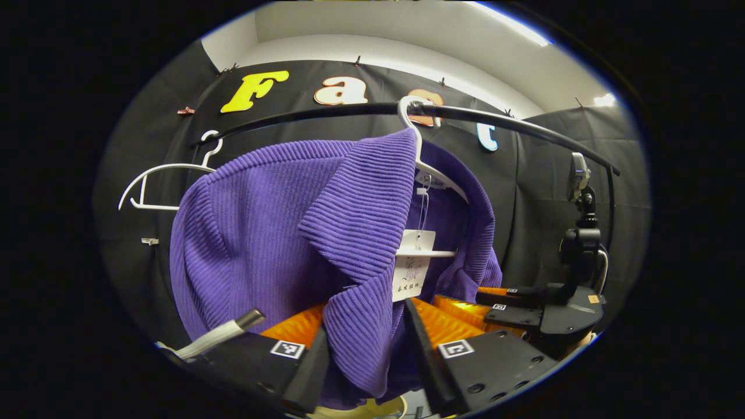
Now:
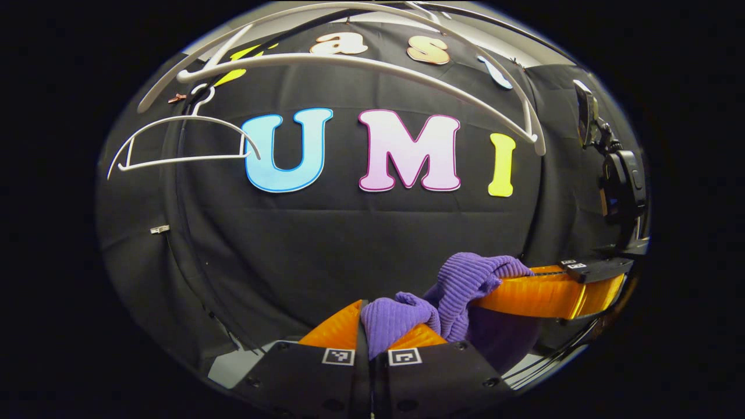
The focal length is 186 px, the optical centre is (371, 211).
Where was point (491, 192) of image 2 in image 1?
hidden
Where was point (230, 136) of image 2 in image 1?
hidden
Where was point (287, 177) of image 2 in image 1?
hidden
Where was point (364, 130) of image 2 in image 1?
hidden
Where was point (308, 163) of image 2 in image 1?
hidden
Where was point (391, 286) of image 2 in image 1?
hidden
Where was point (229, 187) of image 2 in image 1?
hidden
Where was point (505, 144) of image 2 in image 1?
hidden
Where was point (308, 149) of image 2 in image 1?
hidden
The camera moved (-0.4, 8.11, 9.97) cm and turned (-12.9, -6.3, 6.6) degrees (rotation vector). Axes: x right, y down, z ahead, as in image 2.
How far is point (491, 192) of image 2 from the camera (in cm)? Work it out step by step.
Match in image 1: hidden, so can't triangulate
Depth ≈ 58.6 cm
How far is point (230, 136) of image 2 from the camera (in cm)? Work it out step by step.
Match in image 1: hidden, so can't triangulate
Depth ≈ 47.8 cm
